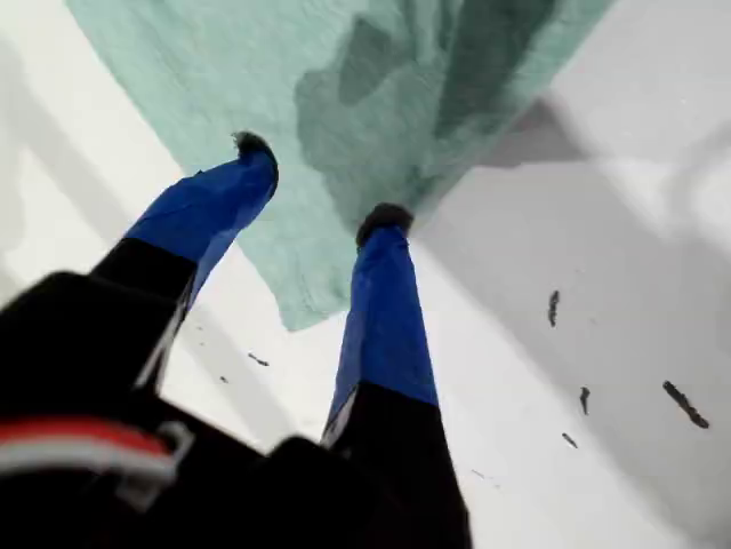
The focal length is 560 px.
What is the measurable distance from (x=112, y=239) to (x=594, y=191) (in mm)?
228

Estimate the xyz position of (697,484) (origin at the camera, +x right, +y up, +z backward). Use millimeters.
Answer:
(102, -64, -172)

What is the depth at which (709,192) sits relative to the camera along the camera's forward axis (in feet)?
0.444

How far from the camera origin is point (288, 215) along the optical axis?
0.207 m

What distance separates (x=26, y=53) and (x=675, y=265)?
270 mm

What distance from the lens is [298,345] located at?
0.244 meters

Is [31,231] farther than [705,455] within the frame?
Yes

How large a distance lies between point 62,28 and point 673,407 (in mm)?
263

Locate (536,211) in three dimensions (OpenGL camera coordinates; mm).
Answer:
(50, 18, -160)

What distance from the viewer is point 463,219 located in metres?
0.173

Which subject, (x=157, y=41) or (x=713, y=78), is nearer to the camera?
(x=713, y=78)

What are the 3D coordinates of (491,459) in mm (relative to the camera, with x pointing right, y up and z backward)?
(49, -70, -212)

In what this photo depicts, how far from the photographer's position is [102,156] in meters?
0.254

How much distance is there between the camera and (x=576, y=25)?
13.3 centimetres

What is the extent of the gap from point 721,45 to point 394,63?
0.260ft

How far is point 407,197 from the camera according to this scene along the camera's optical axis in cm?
17.9

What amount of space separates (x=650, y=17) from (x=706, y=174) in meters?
0.039

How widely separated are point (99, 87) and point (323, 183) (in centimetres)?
11.4

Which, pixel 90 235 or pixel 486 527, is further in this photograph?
pixel 90 235

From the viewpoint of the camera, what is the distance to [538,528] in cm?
21.6

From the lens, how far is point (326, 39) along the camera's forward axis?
0.548ft

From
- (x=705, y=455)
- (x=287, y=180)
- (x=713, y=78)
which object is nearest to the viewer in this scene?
(x=713, y=78)

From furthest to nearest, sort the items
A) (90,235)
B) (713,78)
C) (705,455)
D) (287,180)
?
(90,235) → (287,180) → (705,455) → (713,78)
